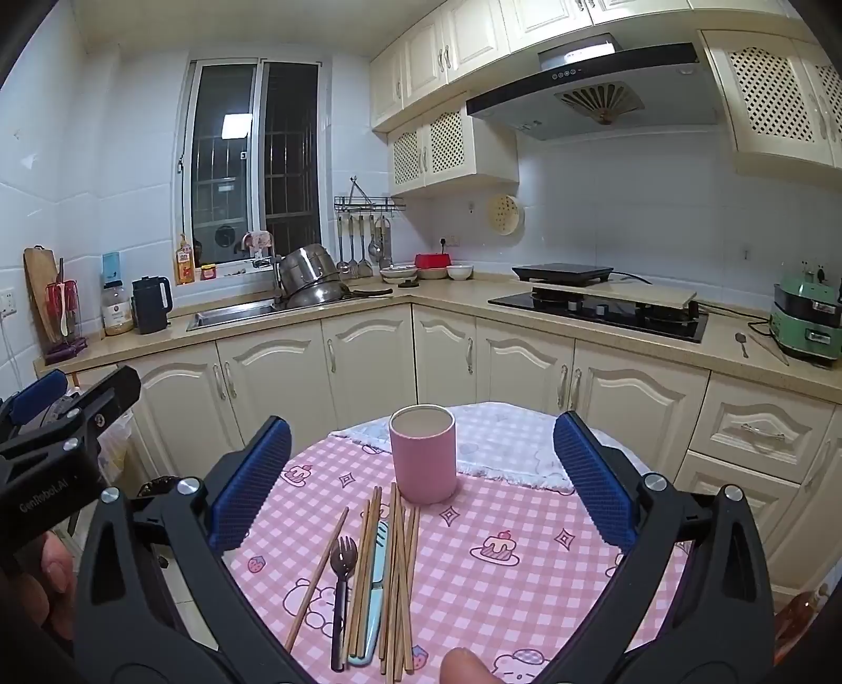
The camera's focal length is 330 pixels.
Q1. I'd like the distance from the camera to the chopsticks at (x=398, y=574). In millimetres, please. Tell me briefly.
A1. The distance from the camera to the chopsticks at (x=398, y=574) is 261 mm.

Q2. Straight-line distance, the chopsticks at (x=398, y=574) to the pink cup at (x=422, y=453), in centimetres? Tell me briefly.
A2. The straight-line distance between the chopsticks at (x=398, y=574) and the pink cup at (x=422, y=453) is 14.5 cm.

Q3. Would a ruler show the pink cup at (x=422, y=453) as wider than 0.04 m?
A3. yes

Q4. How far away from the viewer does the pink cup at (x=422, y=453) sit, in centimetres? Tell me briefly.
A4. In camera coordinates, the pink cup at (x=422, y=453) has a depth of 35.3 cm.

